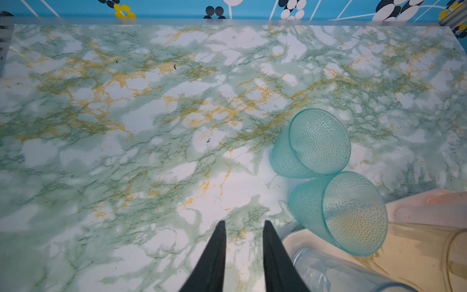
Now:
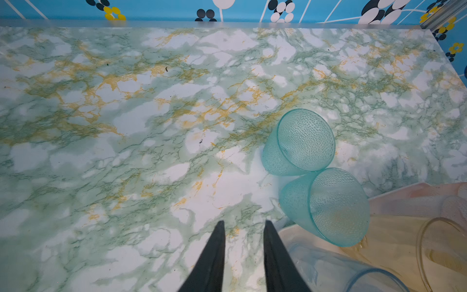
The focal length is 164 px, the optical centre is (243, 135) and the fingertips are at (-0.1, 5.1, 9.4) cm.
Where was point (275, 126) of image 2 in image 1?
[286, 126]
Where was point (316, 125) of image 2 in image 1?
[329, 125]
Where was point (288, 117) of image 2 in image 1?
[300, 117]
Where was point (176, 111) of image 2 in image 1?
[184, 109]
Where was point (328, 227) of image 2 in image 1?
[341, 233]
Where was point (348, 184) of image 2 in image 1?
[364, 188]
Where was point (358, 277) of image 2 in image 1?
[377, 291]
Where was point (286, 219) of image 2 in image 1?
[295, 223]
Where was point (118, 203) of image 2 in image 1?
[125, 201]
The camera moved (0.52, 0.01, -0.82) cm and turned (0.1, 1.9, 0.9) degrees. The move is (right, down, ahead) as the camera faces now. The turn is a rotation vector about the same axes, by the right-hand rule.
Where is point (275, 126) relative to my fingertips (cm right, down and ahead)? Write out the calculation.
In image 1: (286, 126)
Lens distortion: small
Corrected for the turn = (286, 126) rotated by (-0.1, -1.9, -0.9) degrees = (280, 126)
Disparity in x = 280 - 275 = 5 px, too small to triangulate
Estimated depth ≈ 21.2 cm
Right of the camera = (x - centre x) × depth / focal length = (275 - 243) × 21.2 / 164 = 4.1 cm
Down from the camera = (y - centre y) × depth / focal length = (126 - 135) × 21.2 / 164 = -1.2 cm
From the fingertips = (right, down, depth) - fingertips = (4.1, -1.2, 21.2) - (-0.1, 5.1, 9.4) = (4.2, -6.3, 11.8) cm
Would closing now pinch that exact spot? no
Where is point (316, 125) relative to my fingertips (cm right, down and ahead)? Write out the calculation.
In image 1: (329, 125)
Lens distortion: small
Corrected for the turn = (329, 125) rotated by (-0.1, -1.9, -0.9) degrees = (322, 124)
Disparity in x = 322 - 316 = 6 px, too small to triangulate
Estimated depth ≈ 21.7 cm
Right of the camera ≈ 9.5 cm
Down from the camera ≈ -1.2 cm
From the fingertips = (right, down, depth) - fingertips = (9.5, -1.2, 21.7) - (-0.1, 5.1, 9.4) = (9.6, -6.3, 12.3) cm
Would closing now pinch that exact spot? no
